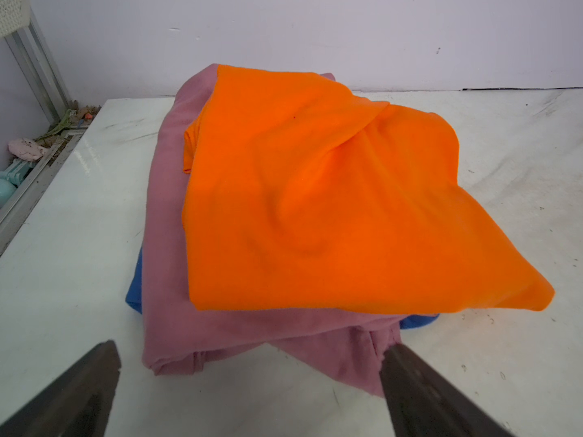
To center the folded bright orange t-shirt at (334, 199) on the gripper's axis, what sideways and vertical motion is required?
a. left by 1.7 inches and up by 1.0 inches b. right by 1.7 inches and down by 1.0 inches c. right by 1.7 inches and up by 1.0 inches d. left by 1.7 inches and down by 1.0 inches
c.
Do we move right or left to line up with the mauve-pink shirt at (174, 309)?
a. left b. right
a.
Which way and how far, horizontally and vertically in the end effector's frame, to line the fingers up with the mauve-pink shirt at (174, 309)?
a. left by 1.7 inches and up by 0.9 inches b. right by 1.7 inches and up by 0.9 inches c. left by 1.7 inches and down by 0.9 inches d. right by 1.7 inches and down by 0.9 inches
c.
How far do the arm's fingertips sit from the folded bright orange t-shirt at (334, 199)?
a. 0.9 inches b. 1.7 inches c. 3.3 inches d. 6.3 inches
c.
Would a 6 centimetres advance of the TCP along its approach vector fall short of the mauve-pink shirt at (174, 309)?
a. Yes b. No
b.
